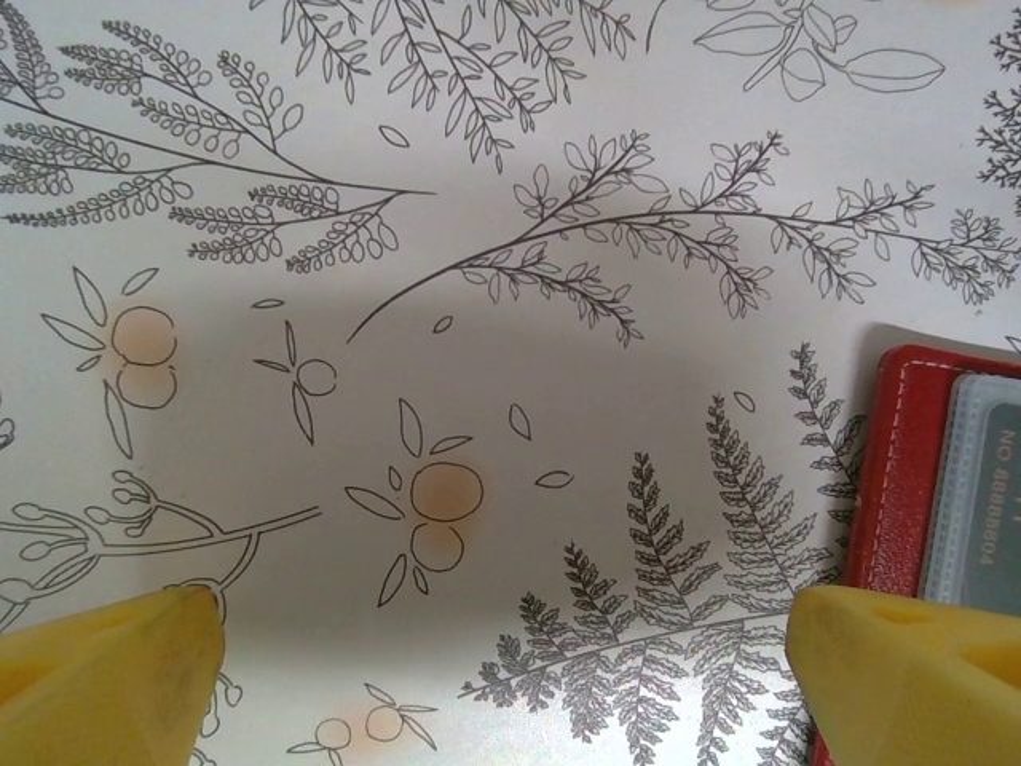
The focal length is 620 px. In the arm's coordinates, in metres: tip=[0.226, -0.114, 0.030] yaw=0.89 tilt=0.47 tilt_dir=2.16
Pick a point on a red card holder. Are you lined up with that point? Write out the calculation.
Red card holder: at (910, 415)
Where the gripper would land: (511, 572)
Gap right in the image ≈ 0.074 m
Gap up in the image ≈ 0.028 m
Image right, in the arm's axes = (cos(yaw), sin(yaw)) = (cos(0.89), sin(0.89)) = (0.629, 0.777)
Image up, in the arm's axes = (-sin(yaw), cos(yaw)) = (-0.777, 0.629)
Move = gap right × image right + gap up × image up = 0.074 × (0.629, 0.777) + 0.028 × (-0.777, 0.629) = (0.025, 0.075) m
New position = tip + move = (0.226, -0.114) + (0.025, 0.075) = (0.251, -0.039) m
Length of the move = √(0.025² + 0.075²) = 0.079 m
Lined up (within 0.02 m)? 0.079 ≥ 0.02, so no
